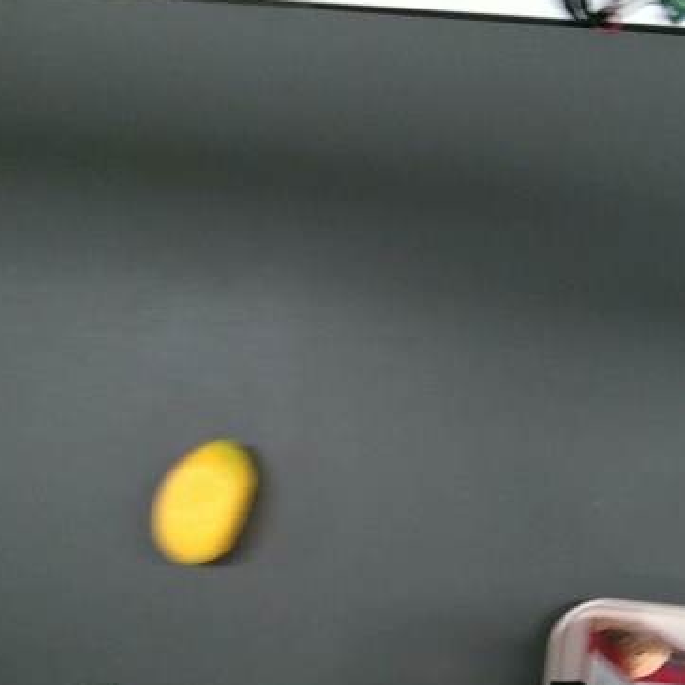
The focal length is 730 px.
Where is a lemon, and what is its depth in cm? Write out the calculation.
Pixel: (204, 501)
Endpoints: (175, 561), (235, 441)
Size in the image = √((235 - 175)² + (561 - 441)²) = 134 px
Physical size ≈ 8.8 cm
Distance = focal length × physical size / size in the image = 730 × 8.8 / 134 = 47.9 cm
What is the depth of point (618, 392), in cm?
50.8
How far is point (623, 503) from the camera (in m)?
0.507
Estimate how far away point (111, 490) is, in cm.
50.7
